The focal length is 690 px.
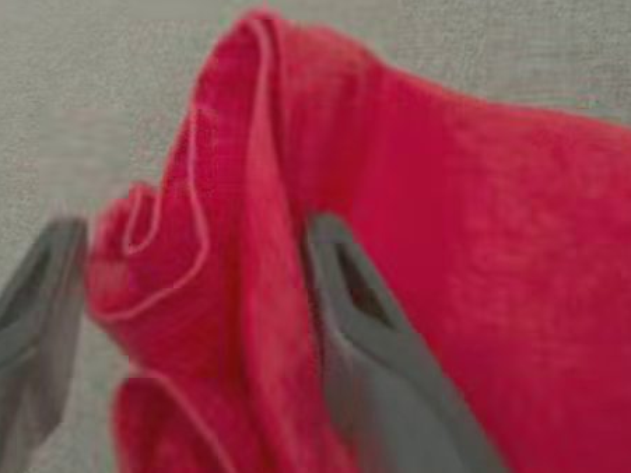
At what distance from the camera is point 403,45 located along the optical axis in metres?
0.228

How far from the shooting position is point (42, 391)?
83 mm

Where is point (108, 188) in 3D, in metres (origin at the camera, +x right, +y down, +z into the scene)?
(-0.072, -0.017, 0.233)

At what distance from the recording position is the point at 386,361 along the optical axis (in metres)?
0.083

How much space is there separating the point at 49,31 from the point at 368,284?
0.999ft

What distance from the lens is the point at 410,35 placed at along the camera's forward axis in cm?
22.9

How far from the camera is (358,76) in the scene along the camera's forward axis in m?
0.141

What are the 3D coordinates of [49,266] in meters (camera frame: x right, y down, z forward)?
(-0.038, 0.004, 0.095)

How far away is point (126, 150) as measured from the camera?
243 millimetres

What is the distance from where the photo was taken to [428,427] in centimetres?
7.5

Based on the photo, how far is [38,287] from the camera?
3.61 inches

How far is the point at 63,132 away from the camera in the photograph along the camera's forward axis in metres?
0.265

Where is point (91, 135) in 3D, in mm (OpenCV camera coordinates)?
(-86, -40, 257)

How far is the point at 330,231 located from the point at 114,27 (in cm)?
24.8
